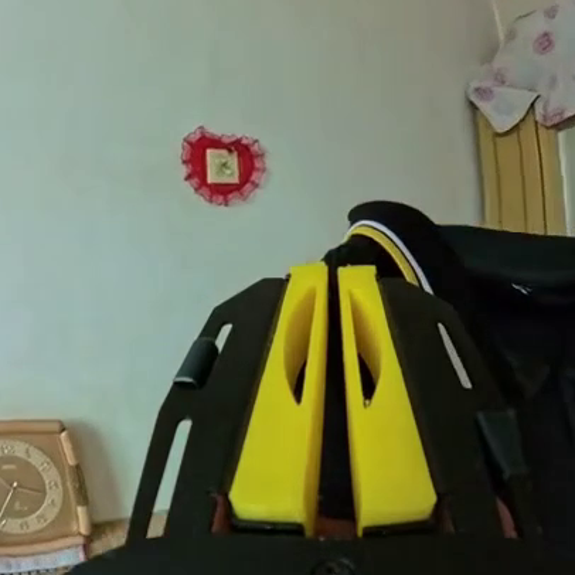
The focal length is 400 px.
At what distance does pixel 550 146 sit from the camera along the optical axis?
183.0 cm

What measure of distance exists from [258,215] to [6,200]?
2.889ft

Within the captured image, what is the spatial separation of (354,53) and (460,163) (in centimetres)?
95.5

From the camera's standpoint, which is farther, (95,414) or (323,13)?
(323,13)

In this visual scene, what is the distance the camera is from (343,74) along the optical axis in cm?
169.2

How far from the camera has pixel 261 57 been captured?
147.1 centimetres

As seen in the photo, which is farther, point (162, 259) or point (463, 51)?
point (463, 51)

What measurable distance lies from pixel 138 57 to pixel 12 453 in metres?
1.322

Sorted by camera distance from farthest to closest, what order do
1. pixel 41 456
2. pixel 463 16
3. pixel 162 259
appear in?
pixel 463 16 > pixel 162 259 > pixel 41 456

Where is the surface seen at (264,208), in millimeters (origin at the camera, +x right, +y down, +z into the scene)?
(-93, -299, 1513)

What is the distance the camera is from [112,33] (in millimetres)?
1163

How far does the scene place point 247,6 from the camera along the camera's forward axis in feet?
4.660

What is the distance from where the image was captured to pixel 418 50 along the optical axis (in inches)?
77.12

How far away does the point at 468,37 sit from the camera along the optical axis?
7.293 feet

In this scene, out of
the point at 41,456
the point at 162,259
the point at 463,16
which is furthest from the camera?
the point at 463,16

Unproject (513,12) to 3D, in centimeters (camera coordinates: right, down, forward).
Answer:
(171.0, -217.4, 233.6)

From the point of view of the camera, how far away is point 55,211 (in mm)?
1125

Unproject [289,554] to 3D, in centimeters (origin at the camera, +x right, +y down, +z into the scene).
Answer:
(-0.1, 3.9, 5.2)

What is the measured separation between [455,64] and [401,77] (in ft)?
1.964

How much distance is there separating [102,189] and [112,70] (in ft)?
1.371

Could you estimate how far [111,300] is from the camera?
4.016 feet

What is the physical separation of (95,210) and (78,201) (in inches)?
2.42

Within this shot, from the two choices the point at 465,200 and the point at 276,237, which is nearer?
the point at 276,237
